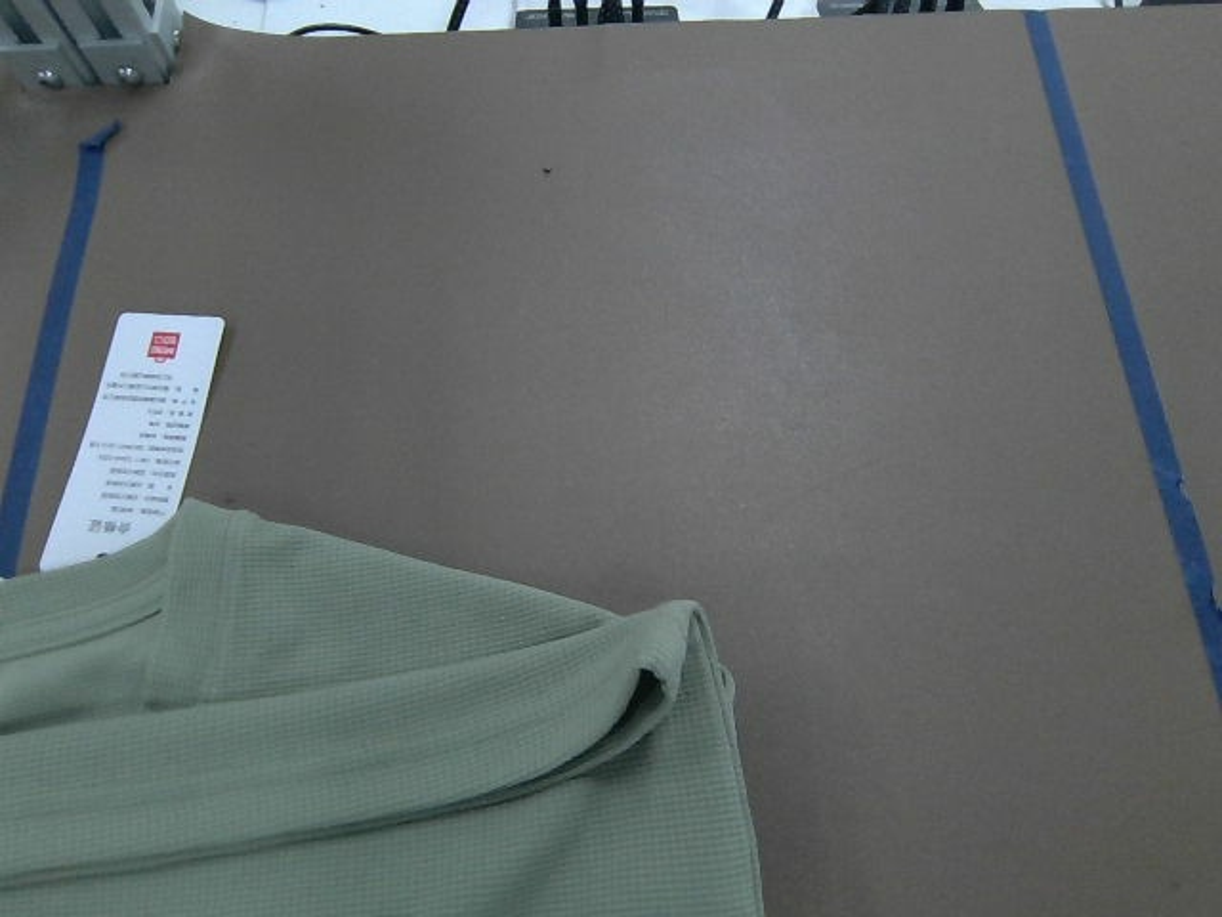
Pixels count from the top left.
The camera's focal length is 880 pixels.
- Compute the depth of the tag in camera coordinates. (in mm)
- Somewhere near 310 mm.
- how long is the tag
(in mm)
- Best guess, 91 mm.
